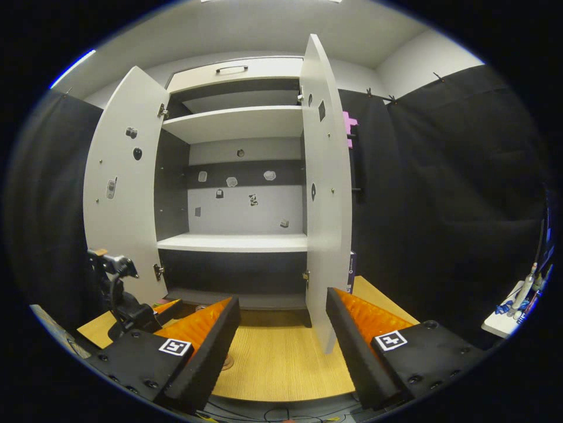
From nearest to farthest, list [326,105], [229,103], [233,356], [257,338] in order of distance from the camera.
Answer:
[326,105] < [233,356] < [257,338] < [229,103]

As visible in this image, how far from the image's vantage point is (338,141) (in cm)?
24.8

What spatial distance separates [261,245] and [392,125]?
1242 mm

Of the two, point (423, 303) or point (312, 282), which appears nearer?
point (312, 282)

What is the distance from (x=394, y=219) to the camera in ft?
3.38

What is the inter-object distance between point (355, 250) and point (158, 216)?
104.7 cm

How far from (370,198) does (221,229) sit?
858mm

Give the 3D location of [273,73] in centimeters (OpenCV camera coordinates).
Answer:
(-2.3, -53.6, 47.8)

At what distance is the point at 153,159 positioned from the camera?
1.584 ft

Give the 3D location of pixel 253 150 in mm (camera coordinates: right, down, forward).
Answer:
(-126, -309, 797)

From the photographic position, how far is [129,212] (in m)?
0.39

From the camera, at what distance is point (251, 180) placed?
2.664ft

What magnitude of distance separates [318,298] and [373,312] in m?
0.34

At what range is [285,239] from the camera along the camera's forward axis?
0.63 metres

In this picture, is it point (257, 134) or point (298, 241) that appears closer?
point (298, 241)

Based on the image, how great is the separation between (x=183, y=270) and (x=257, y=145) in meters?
0.71

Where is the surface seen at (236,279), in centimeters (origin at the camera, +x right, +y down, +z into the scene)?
(-20.0, 34.4, 77.7)

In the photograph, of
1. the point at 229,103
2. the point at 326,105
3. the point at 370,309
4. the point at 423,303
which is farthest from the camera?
the point at 423,303

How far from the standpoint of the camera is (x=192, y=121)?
1.672ft

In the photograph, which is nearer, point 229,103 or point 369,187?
point 229,103

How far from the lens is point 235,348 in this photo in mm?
462

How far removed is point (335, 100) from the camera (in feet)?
0.81

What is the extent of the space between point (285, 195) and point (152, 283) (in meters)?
0.66
